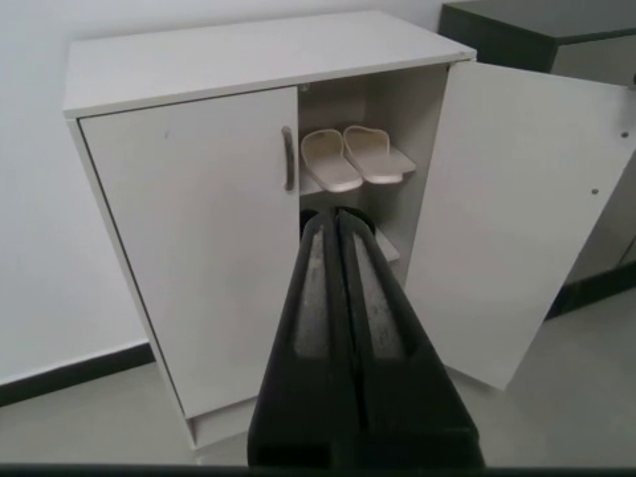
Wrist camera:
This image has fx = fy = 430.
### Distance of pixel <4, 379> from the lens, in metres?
0.947m

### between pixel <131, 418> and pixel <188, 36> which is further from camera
Pixel <131, 418>

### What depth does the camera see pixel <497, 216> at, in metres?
0.684m

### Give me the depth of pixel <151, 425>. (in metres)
0.965m

